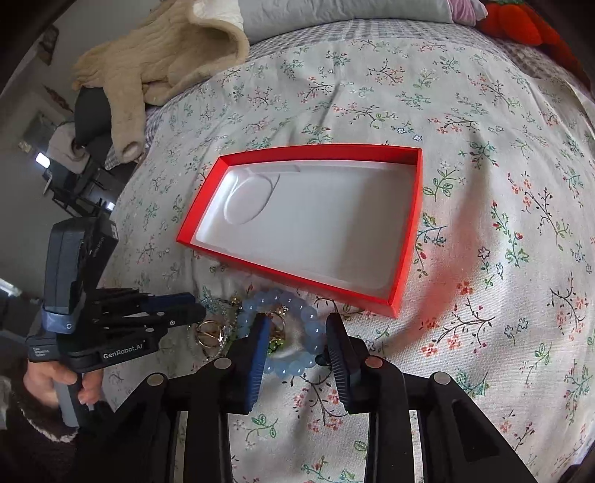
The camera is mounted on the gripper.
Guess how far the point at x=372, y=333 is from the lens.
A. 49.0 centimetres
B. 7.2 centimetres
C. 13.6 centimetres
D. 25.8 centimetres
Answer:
C
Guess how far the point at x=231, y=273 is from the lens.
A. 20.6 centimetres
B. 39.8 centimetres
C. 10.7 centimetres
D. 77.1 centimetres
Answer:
A
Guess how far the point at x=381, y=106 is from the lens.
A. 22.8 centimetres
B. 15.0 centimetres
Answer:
A
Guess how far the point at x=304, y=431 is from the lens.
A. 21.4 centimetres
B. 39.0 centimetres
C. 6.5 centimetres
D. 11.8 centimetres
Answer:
D
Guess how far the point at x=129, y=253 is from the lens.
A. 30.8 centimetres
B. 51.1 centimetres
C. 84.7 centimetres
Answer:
A
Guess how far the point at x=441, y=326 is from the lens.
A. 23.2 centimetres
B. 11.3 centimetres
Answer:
B
